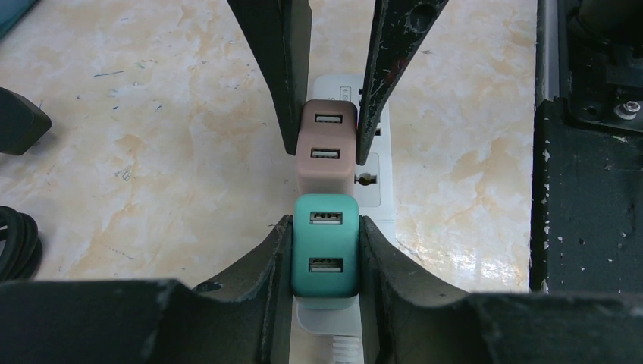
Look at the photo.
Rejecting the object shown higher in the frame, which of the teal plug located at [327, 212] or the black plug located at [25, 123] would be chosen?
Options: the teal plug | the black plug
the teal plug
Counting pixel columns from the left edge, does the black plug located at [25, 123] sit in a lower-numbered column than the teal plug located at [327, 212]?
Options: yes | no
yes
If this scene were split into depth-ordered layers for compositing, would the layer for the teal plug located at [327, 212] sit above the layer for the black plug located at [25, 123]?
Options: yes | no
yes
To shift a digital zoom from framing the black plug located at [25, 123] to framing the teal plug located at [327, 212], which horizontal direction must the view pan in the image, left or right?
Options: right | left
right
